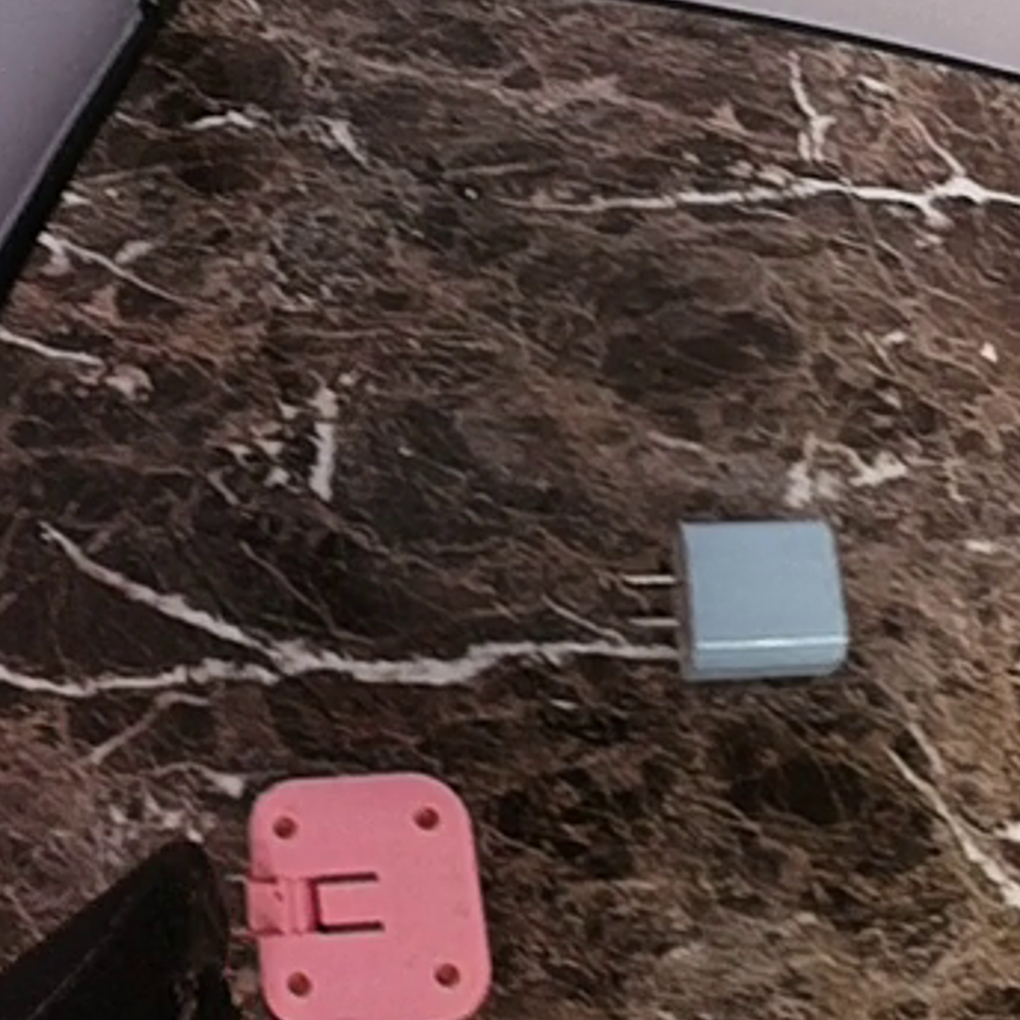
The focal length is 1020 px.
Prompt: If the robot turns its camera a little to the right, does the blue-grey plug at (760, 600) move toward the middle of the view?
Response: yes

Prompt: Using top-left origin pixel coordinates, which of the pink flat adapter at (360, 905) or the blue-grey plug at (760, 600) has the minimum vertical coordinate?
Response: the blue-grey plug

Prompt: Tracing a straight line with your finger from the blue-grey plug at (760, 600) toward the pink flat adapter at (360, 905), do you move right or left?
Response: left

